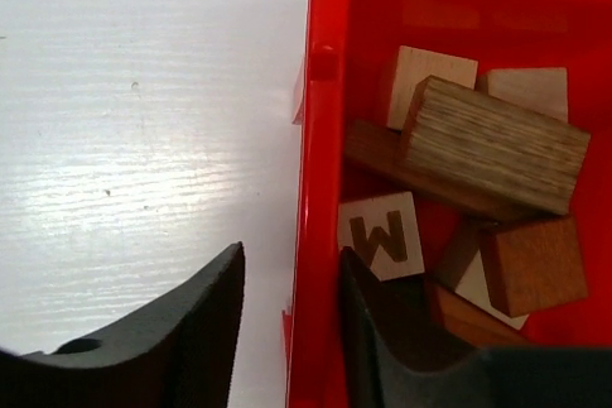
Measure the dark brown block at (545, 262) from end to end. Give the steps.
Actual span ≈ 3.0 cm
Edge pixels: (486, 275), (580, 256)
Apparent span = √((580 − 486)² + (275 − 256)²) = 96 px
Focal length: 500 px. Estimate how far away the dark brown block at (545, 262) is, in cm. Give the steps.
Depth = focal length × actual span ÷ apparent span = 500 × 3.0 ÷ 96 = 15.6 cm
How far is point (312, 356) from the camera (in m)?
0.124
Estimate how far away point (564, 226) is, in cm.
16.1
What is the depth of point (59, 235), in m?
0.195
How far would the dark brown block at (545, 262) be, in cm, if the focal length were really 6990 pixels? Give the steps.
Depth = focal length × actual span ÷ apparent span = 6990 × 3.0 ÷ 96 = 218.4 cm
